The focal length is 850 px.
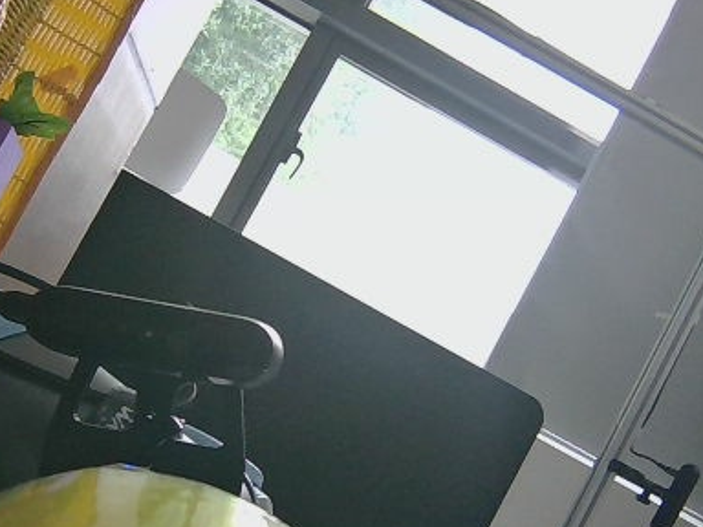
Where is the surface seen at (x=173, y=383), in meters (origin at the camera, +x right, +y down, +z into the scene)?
(-0.066, 0.044, 0.308)

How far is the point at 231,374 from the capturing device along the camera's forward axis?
28.2cm

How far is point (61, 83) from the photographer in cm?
78.4

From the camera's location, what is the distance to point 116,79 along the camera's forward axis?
1.100m

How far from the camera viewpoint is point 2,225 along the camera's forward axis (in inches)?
30.65

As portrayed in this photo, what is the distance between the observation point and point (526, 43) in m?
1.429

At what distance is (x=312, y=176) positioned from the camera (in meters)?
2.912

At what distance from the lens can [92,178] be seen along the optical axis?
121.9 centimetres

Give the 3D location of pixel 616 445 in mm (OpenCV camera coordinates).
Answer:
(431, 298, 1401)

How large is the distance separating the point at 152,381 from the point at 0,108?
0.504 metres

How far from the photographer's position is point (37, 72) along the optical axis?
771 mm

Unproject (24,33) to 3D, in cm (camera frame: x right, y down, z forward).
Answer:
(-28.7, -20.1, 74.7)

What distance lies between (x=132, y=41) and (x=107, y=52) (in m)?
0.292

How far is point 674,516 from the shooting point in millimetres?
1360
